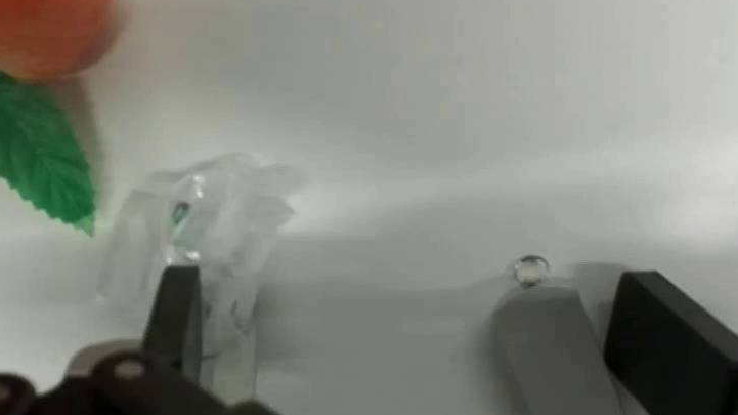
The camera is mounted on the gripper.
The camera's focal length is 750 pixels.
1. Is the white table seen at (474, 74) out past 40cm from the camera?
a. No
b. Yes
a. No
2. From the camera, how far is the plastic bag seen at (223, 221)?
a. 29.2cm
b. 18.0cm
b. 18.0cm
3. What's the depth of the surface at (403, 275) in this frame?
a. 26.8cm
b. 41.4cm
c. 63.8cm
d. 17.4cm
d. 17.4cm
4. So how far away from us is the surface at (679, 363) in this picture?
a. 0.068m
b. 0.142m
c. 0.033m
b. 0.142m
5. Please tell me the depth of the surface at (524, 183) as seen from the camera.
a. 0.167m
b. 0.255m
a. 0.167m
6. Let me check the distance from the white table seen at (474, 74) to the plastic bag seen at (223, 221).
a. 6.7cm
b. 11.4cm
a. 6.7cm
